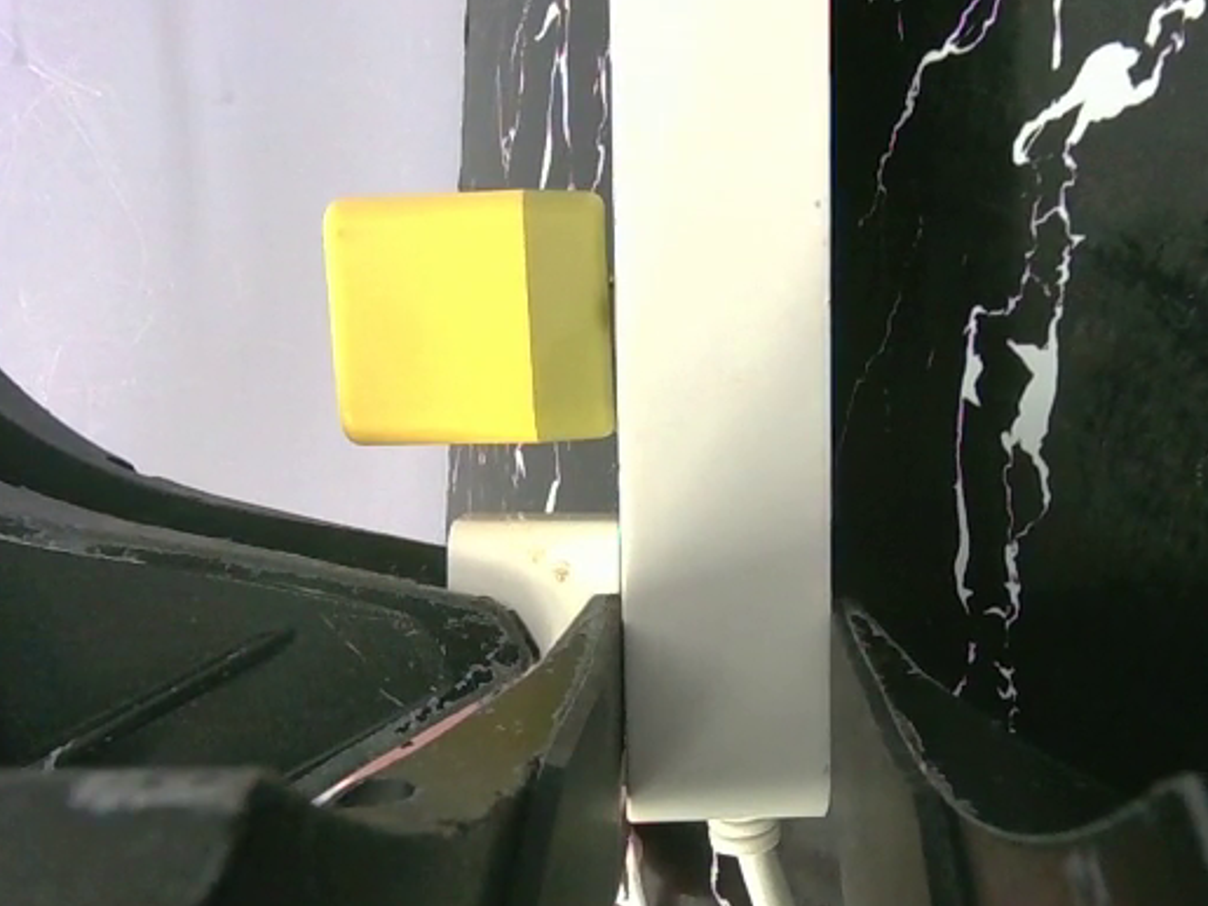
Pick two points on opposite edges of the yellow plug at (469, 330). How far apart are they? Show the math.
True size ≈ 4.0 cm
Edge pixels: (462, 193), (475, 441)
Size in the image = √((475 - 462)² + (441 - 193)²) = 248 px
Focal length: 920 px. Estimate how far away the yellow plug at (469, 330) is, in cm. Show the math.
Distance = focal length · true size / size in the image = 920 · 4.0 / 248 = 14.8 cm
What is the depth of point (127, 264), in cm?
39.7
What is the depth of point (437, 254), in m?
0.146
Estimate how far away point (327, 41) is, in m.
0.395
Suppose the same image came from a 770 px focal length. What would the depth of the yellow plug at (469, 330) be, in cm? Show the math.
Distance = focal length · true size / size in the image = 770 · 4.0 / 248 = 12.4 cm
